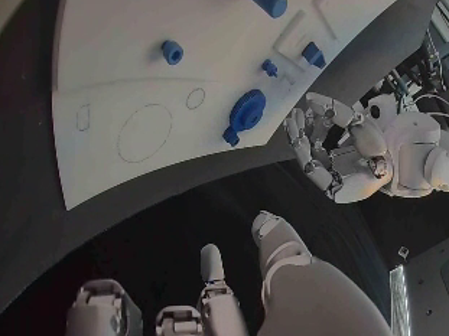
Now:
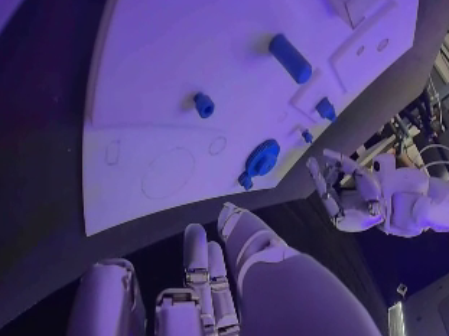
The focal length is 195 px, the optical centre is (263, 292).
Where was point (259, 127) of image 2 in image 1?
[239, 75]
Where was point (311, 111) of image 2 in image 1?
[297, 58]
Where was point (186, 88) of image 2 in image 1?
[153, 36]
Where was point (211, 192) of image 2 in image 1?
[195, 151]
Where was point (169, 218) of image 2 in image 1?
[153, 182]
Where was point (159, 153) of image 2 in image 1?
[132, 112]
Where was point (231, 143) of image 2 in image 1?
[211, 95]
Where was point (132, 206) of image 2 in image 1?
[110, 173]
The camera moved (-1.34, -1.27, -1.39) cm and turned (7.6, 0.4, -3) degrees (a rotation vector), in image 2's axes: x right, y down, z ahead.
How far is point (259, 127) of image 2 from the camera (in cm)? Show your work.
Same point in image 1: (239, 75)
Lens distortion: too large to triangulate
Estimated depth ≈ 21.4 cm
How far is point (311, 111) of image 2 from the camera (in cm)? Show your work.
Same point in image 1: (297, 58)
Lens distortion: too large to triangulate
Estimated depth ≈ 23.8 cm
